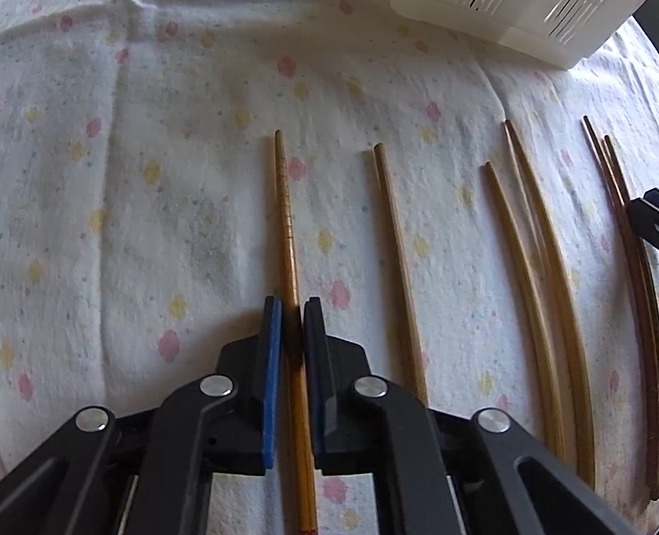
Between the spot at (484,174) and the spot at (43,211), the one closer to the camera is the spot at (43,211).
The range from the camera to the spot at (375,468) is 7.2 centimetres.
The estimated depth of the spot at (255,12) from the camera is 15.8 centimetres.
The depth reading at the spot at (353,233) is 14.4 centimetres.
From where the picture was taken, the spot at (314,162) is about 14.7 centimetres away.
